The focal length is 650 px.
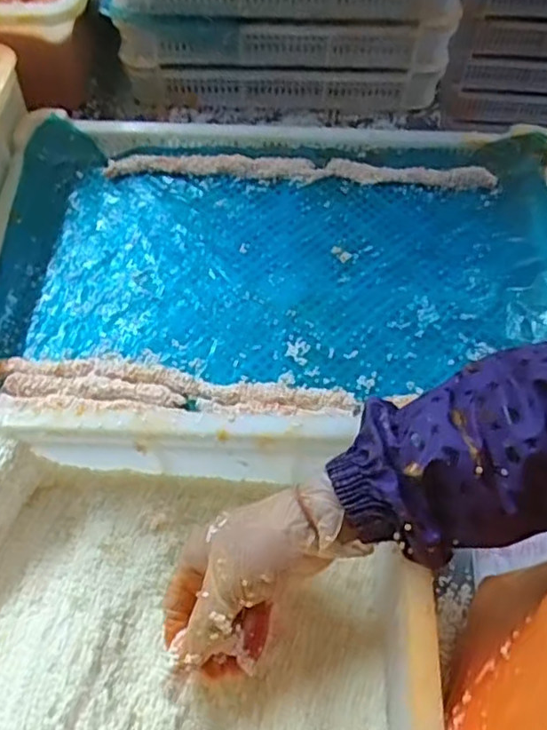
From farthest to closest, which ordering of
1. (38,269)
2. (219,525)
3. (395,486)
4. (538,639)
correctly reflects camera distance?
1. (38,269)
2. (219,525)
3. (395,486)
4. (538,639)

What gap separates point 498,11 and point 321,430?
0.79 m

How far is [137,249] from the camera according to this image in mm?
730

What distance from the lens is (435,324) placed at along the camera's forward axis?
66.3 cm

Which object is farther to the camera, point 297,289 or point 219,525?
point 297,289

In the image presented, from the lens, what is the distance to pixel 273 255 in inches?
28.22

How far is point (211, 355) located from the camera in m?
0.65

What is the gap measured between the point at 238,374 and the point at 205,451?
6.06 inches

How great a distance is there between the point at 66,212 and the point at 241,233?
0.21 m

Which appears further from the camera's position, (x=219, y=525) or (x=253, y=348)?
(x=253, y=348)

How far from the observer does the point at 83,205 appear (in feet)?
2.53

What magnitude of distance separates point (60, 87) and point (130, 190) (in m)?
0.20

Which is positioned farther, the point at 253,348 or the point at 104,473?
the point at 253,348

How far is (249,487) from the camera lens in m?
0.54

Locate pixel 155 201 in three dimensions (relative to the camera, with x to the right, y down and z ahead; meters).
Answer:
(-0.141, -0.196, 0.775)

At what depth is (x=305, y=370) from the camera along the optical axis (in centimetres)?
63.8

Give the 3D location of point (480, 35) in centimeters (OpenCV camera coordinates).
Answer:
(31.2, -49.6, 96.6)

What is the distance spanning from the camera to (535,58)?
96.9cm

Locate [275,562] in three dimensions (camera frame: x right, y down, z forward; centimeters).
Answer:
(0.1, 12.2, 40.5)

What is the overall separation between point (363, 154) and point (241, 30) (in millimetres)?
225

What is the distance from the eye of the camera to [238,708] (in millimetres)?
473

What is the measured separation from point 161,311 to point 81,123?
0.939 feet

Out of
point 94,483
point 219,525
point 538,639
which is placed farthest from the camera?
point 94,483
